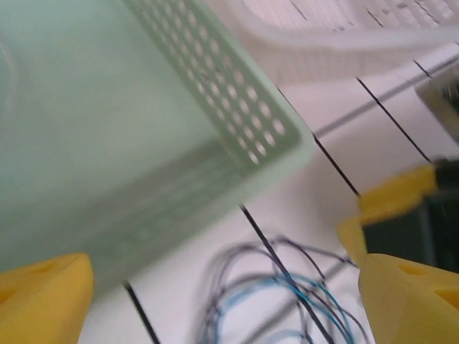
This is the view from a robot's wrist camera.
The sideways and vertical offset from the gripper's axis to the white basket located at (315,18) is 106 millimetres right and 48 millimetres up.
Measured sideways from the fingers, the position of the light green basket located at (124,122) is 81 millimetres left.
Along the camera's viewing axis, the white basket located at (315,18) is 369 millimetres out.
